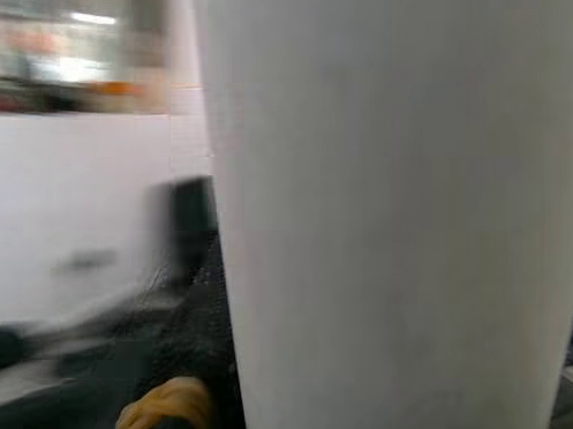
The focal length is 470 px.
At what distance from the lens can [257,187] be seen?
0.053 metres

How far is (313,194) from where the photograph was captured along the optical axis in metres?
0.049

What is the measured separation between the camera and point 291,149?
0.049 meters

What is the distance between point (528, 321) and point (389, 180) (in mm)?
25

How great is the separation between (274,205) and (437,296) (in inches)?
0.79

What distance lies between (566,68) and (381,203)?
0.86 inches

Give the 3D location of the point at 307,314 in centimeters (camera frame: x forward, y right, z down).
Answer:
(5.4, 0.3, 1.1)

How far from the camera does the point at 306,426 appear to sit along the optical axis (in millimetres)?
58

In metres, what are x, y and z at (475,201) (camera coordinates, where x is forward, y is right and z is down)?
(0.046, 0.019, -0.001)

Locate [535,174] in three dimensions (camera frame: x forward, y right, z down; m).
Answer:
(0.046, 0.025, -0.004)

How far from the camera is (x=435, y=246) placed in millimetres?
48

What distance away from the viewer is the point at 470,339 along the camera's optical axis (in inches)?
2.02

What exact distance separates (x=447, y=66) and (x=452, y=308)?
0.025 meters

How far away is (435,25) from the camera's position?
1.60 inches

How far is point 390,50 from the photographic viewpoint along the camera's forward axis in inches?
1.65

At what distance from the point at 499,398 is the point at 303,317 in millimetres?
26

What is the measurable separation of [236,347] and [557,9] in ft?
0.168

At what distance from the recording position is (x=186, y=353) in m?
0.061
